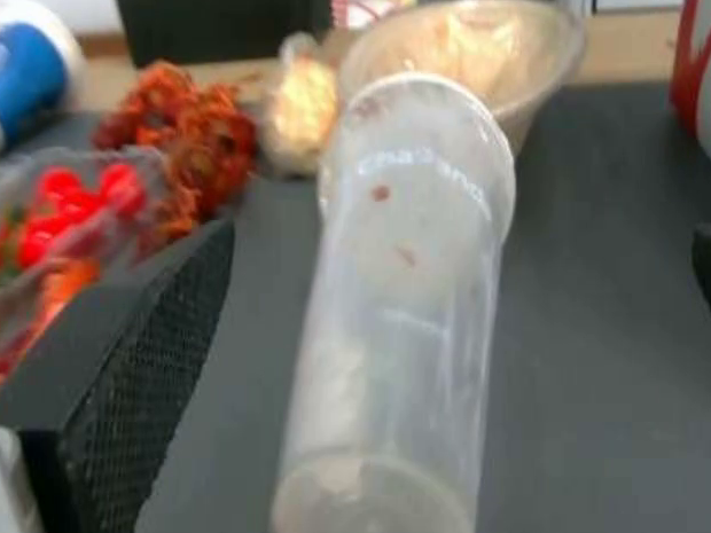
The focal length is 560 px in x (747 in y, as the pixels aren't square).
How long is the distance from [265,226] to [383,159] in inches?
6.63

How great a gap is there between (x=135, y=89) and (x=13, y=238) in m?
0.184

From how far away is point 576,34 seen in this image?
0.338 m

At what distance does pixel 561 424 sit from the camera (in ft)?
0.700

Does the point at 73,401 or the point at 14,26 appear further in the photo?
the point at 14,26

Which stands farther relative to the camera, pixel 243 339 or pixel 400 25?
pixel 400 25

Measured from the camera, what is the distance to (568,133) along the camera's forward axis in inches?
15.68

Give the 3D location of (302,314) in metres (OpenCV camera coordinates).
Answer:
(-0.026, 0.018, 0.291)

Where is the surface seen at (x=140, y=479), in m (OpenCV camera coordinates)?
(-0.033, 0.025, 0.093)

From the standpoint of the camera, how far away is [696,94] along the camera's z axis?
0.342 meters

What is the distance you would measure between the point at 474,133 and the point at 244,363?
5.26 inches

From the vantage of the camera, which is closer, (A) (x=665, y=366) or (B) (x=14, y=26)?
(A) (x=665, y=366)

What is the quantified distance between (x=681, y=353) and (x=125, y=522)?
22.2 cm

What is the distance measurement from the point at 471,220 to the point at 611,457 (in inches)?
3.28

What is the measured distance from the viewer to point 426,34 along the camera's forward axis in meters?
0.399

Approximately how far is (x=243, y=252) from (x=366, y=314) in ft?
0.611

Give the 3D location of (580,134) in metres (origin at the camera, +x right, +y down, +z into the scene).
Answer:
(0.168, -0.073, 0.396)

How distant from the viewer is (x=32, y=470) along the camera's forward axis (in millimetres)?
78

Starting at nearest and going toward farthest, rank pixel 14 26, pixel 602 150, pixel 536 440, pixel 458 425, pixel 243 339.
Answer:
pixel 458 425, pixel 536 440, pixel 243 339, pixel 602 150, pixel 14 26

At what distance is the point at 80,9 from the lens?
76.4cm

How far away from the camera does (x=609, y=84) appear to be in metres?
0.459

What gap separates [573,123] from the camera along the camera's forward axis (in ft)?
1.346

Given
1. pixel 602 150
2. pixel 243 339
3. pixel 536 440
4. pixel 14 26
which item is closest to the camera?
pixel 536 440
